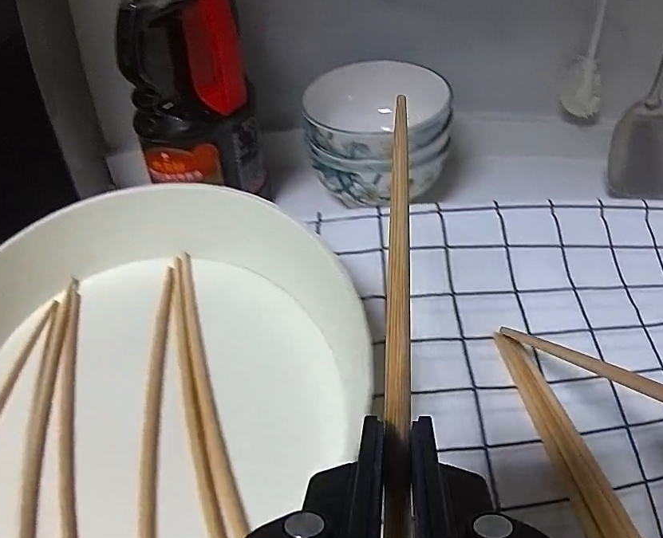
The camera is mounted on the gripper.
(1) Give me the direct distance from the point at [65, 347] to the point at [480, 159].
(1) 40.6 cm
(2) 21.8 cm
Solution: 1
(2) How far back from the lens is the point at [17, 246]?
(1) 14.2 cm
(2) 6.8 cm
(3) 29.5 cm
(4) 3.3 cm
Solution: 3
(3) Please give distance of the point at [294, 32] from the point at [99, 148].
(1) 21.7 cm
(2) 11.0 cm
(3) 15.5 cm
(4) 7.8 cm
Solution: 1
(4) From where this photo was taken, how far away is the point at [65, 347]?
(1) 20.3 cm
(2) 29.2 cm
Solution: 2
